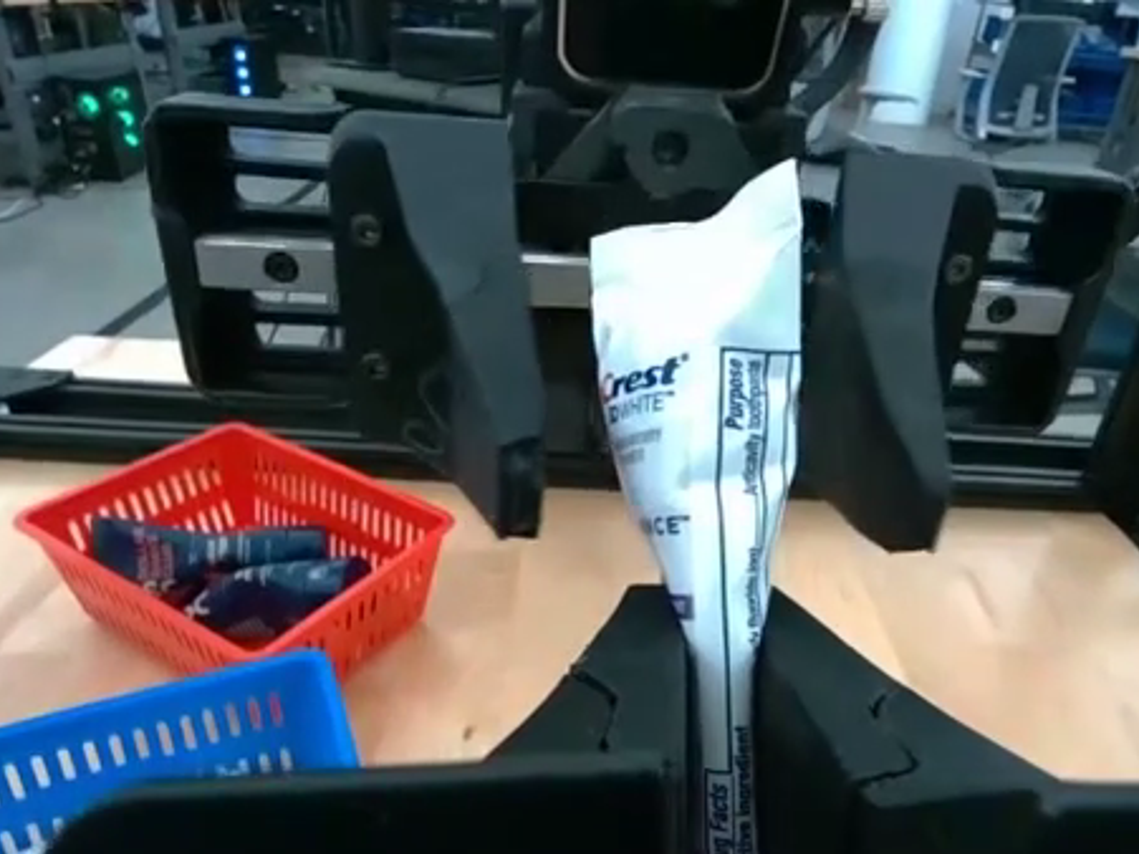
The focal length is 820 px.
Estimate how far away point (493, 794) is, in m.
0.036
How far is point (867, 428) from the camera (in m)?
0.110
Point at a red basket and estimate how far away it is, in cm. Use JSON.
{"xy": [233, 481], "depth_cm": 42.0}
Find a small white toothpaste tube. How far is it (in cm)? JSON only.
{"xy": [693, 281], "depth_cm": 9.3}
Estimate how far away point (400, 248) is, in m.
0.136
